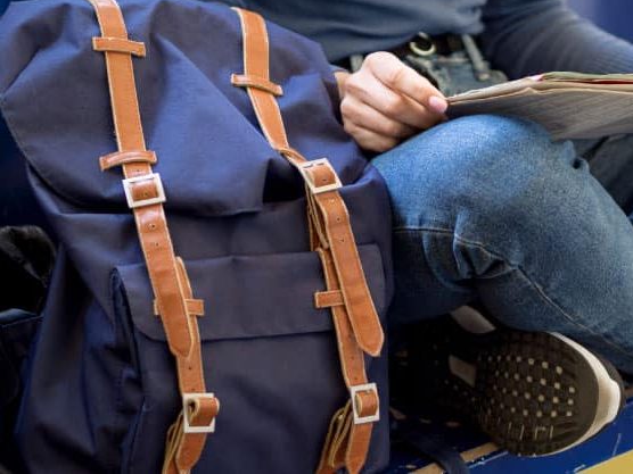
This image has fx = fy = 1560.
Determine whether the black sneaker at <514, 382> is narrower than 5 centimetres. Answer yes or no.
No.
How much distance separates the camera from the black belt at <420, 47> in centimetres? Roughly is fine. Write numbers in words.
One hundred sixty-four centimetres.
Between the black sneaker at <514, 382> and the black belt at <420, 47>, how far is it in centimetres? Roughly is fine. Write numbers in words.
Forty-three centimetres.
